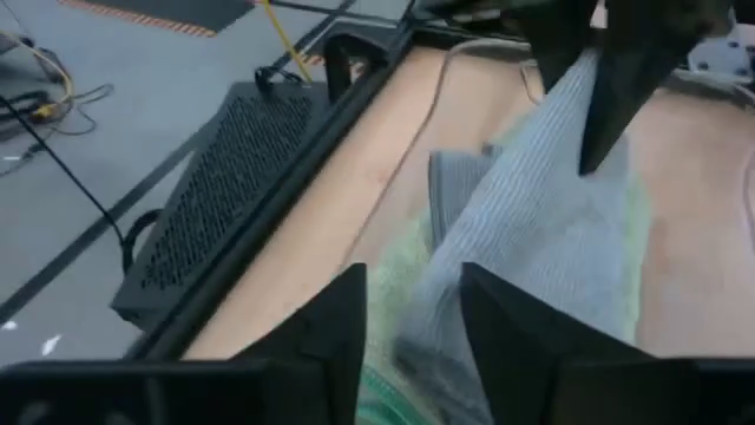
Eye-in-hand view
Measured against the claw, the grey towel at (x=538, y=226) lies right.
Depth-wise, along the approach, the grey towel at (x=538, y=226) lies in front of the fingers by 33 millimetres.
